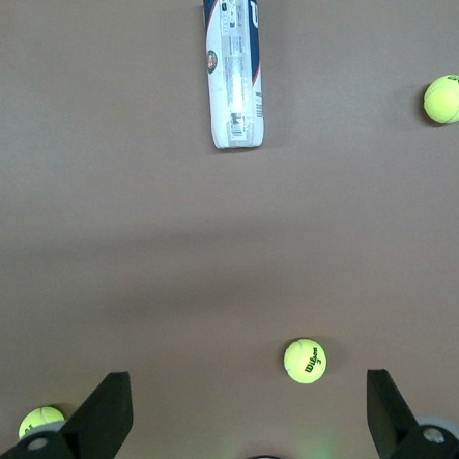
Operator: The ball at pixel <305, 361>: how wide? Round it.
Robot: 0.07 m
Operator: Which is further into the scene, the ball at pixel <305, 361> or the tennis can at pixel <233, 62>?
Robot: the ball
